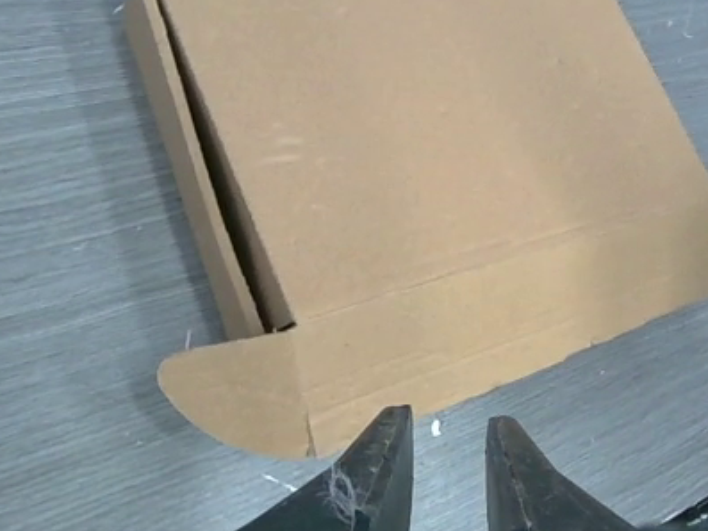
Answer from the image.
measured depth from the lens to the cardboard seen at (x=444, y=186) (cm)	31.3
